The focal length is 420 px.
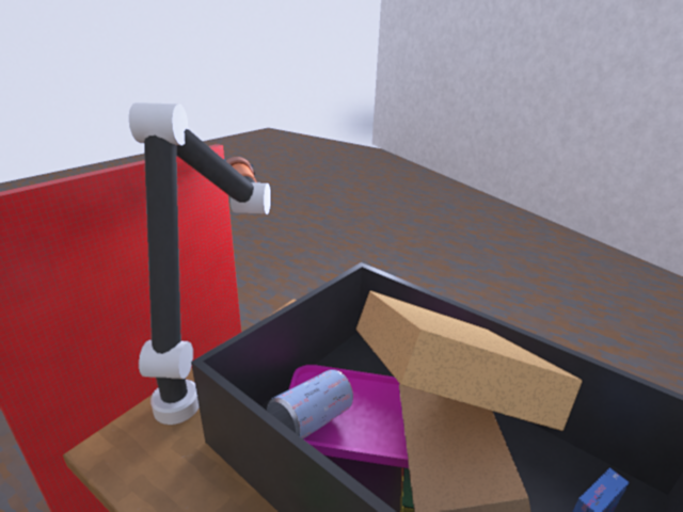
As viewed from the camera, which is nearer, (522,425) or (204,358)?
(204,358)

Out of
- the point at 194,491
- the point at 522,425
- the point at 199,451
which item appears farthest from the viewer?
the point at 522,425

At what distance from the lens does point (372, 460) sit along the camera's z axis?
58.8 centimetres

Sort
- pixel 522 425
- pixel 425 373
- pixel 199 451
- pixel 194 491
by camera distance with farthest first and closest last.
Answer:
pixel 522 425
pixel 199 451
pixel 194 491
pixel 425 373

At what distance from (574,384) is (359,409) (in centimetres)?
33.5

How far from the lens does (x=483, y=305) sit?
2392mm

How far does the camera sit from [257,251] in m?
2.898

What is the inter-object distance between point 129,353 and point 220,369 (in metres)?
0.450

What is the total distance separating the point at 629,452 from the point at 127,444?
776 mm

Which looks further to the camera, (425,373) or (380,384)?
(380,384)

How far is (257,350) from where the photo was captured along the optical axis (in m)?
0.690

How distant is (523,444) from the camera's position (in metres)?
0.692

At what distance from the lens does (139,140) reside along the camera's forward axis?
0.618m

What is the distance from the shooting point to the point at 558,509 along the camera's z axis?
598mm

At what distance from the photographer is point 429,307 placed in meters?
0.787

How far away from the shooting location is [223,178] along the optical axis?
0.720 metres

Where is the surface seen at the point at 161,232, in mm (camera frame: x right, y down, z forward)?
(-269, -36, 631)

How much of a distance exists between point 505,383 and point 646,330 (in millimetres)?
2282

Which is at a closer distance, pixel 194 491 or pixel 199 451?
pixel 194 491

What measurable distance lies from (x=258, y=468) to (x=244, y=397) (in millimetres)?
113

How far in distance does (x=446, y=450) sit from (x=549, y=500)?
208 millimetres

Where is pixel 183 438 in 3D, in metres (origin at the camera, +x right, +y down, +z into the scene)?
(-0.257, 0.297, 0.685)

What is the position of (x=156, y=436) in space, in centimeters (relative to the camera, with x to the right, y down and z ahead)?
(-30.2, 29.5, 68.7)
